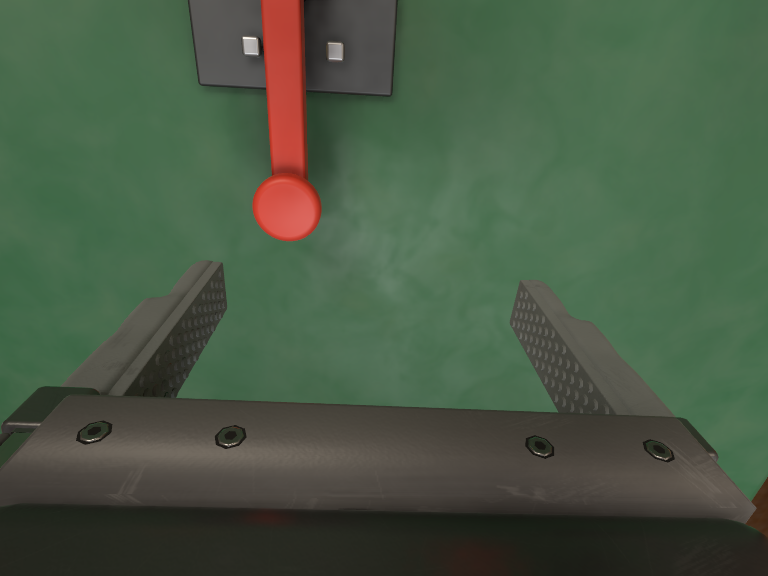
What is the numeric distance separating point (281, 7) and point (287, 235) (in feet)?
0.346

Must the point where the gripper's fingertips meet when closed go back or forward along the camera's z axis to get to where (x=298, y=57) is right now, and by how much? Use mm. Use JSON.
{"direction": "forward", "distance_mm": 38}

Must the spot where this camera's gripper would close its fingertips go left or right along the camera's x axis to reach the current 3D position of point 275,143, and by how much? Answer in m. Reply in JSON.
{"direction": "left", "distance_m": 0.052}

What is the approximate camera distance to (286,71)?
20.5cm

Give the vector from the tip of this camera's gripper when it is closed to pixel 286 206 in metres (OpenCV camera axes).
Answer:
(-0.047, -0.045, 0.059)

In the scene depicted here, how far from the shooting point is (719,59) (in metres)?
0.246

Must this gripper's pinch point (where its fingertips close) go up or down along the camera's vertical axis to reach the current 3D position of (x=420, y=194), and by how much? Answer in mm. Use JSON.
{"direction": "up", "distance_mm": 63}

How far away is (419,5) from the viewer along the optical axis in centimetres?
23.0

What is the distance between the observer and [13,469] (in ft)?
0.195

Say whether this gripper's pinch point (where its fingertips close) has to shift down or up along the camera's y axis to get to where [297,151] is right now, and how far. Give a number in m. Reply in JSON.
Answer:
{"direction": "up", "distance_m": 0.073}

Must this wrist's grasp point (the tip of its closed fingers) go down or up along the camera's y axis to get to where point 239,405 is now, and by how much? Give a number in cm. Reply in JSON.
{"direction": "down", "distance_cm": 1.8}

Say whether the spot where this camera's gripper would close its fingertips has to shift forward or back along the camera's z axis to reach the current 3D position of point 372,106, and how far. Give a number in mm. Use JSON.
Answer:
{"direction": "forward", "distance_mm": 88}

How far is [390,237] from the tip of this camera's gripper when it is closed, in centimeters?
13.1

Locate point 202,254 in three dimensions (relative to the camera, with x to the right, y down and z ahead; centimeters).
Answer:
(-12.4, -2.3, 29.1)

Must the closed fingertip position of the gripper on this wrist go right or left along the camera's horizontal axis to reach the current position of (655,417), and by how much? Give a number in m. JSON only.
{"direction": "right", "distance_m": 0.055}

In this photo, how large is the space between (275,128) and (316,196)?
0.039 meters

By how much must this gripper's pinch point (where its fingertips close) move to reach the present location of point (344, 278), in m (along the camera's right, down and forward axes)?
(-0.024, -0.009, 0.138)

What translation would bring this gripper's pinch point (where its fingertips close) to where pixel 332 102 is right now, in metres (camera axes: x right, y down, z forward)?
(-0.026, -0.111, 0.086)

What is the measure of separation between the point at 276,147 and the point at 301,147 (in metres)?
0.013

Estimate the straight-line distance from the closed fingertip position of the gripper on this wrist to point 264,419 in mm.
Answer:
96
